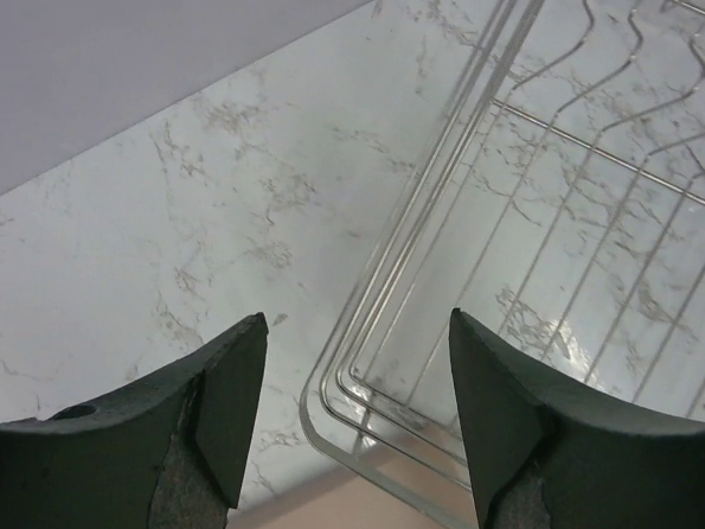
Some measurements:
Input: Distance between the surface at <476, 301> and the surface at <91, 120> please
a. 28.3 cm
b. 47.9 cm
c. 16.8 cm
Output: a
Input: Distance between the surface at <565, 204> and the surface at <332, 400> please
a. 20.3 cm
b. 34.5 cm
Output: a
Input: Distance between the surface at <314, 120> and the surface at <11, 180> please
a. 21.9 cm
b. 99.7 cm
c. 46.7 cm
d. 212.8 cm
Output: a
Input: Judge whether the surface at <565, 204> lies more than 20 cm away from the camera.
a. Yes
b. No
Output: a
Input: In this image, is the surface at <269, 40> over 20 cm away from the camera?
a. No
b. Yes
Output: b
